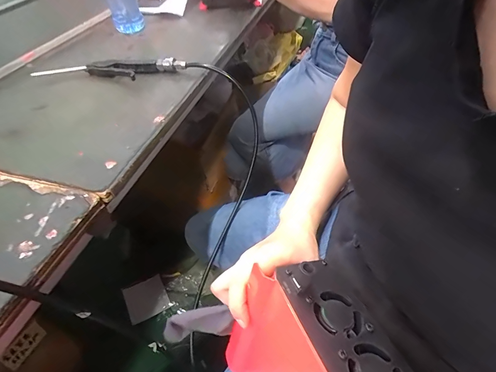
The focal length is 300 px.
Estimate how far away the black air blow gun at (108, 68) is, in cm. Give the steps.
Edges: (30, 74), (187, 67)
True span: about 27.7 cm
Span in the image = sqrt((187 - 30)^2 + (74 - 67)^2) = 157 px
Depth = focal length * true span / span in the image = 300 * 27.7 / 157 = 52.9 cm
